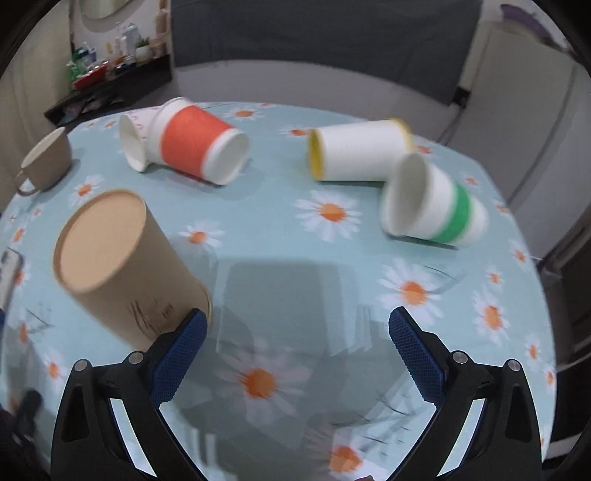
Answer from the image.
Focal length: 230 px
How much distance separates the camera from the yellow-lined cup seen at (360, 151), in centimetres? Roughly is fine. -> Around 19 cm.
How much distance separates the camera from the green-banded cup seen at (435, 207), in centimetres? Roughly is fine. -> Around 14 cm.
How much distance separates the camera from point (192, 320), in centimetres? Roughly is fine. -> Around 10 cm.
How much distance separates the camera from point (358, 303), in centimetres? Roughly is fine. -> Around 15 cm.
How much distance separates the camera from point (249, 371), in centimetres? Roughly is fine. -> Around 12 cm.
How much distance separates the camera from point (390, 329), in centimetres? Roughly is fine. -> Around 11 cm.
